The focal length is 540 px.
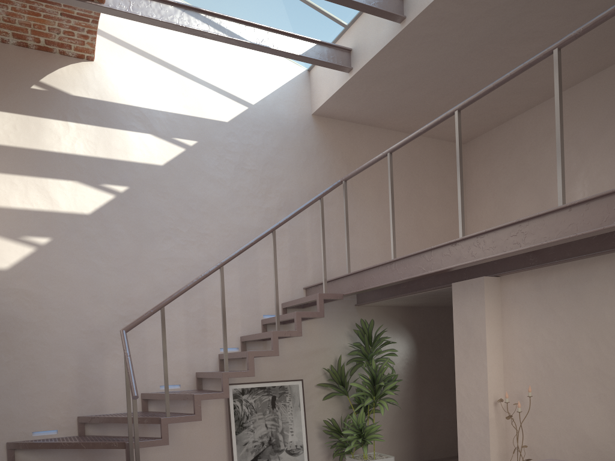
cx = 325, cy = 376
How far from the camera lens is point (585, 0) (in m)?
4.50

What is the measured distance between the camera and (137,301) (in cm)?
546

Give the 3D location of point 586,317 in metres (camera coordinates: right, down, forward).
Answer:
(1.88, -0.42, 3.94)

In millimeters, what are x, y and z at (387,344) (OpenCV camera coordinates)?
(781, -393, 6890)

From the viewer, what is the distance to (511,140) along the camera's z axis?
6.75m

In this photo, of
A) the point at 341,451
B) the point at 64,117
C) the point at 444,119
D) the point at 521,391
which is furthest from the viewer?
the point at 341,451

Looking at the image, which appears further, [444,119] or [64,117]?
[64,117]

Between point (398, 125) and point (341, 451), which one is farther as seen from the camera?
point (398, 125)

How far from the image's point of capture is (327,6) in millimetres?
5331

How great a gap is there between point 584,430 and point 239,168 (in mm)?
4358

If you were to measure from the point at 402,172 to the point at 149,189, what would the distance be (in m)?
3.22

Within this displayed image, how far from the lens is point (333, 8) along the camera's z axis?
534 centimetres

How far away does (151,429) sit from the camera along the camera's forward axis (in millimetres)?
5528

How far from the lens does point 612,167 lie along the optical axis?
18.4ft

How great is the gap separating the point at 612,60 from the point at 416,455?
483 centimetres

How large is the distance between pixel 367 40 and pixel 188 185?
2.27 meters

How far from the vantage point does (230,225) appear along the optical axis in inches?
233

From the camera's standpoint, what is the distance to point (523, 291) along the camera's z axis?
443cm

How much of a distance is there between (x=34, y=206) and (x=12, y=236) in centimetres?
35

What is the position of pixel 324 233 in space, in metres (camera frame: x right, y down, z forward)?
(-0.02, -1.42, 5.43)

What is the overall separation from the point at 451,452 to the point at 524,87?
176 inches

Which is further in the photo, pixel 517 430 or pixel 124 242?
pixel 124 242

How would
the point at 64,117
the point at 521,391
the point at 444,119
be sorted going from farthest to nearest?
the point at 64,117, the point at 521,391, the point at 444,119
